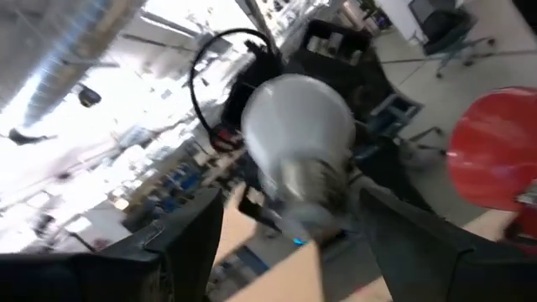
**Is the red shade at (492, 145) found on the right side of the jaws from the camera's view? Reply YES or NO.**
YES

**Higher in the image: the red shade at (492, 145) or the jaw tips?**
the red shade at (492, 145)

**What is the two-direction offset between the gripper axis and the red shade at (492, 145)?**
7.6 inches right / 0.9 inches down

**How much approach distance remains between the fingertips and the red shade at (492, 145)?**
approx. 5.5 inches

